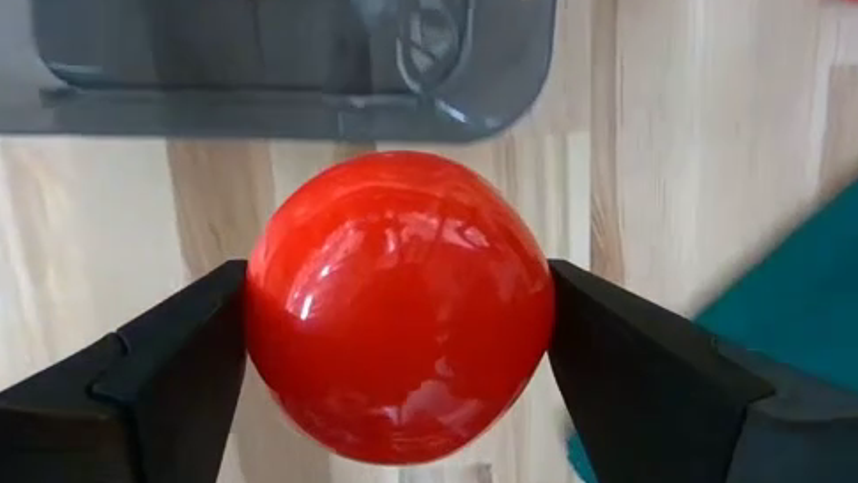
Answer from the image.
Operator: How wide is the red ball @ [398, 294], so I know how far to open the claw in millimetres? Roughly is fine. Reply in plain English.
Robot: Maybe 51 millimeters.
